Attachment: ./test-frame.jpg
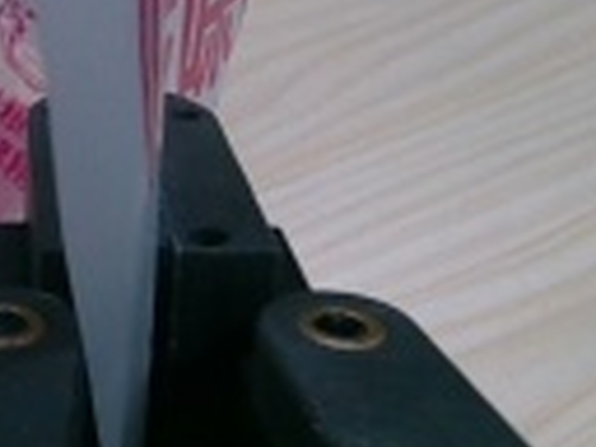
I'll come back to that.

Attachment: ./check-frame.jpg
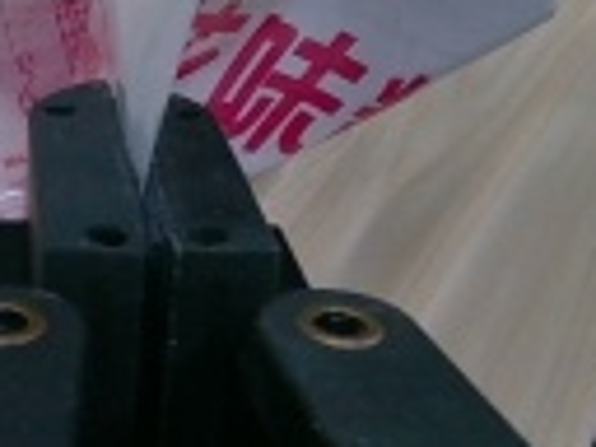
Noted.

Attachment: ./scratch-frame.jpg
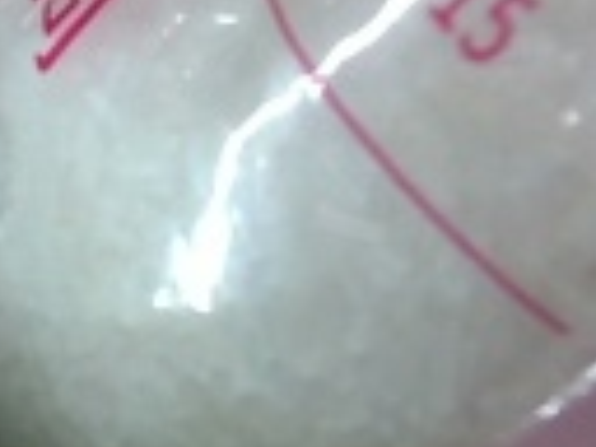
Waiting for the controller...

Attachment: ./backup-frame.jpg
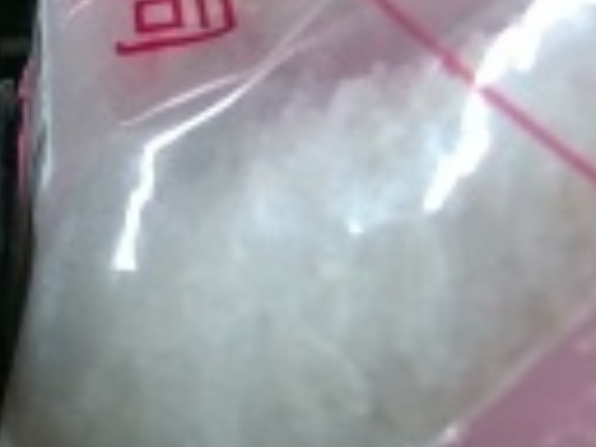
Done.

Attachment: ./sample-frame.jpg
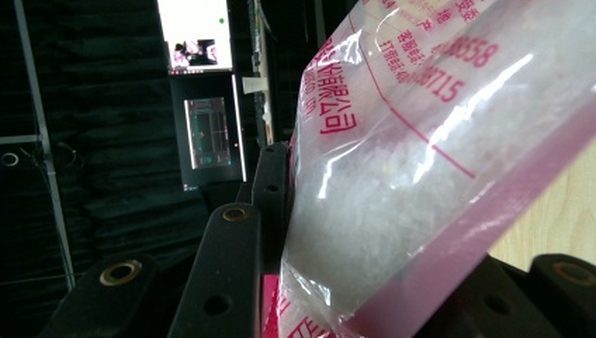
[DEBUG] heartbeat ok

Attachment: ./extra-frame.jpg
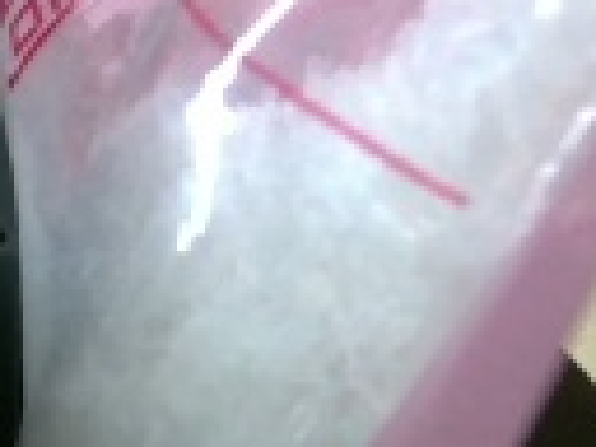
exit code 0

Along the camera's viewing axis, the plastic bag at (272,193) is 0.069 m out.
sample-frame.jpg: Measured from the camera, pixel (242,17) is 1.754 m away.
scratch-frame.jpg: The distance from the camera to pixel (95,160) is 0.077 m.
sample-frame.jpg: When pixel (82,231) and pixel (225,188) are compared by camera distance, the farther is pixel (82,231).
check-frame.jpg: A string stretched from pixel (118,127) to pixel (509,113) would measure 0.223 m.
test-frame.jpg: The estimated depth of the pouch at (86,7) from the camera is 0.066 m.
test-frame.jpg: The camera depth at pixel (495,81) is 0.369 m.
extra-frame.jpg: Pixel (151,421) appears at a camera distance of 0.072 m.
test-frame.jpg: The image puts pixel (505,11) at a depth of 0.400 m.
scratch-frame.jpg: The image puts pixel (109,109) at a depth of 0.078 m.
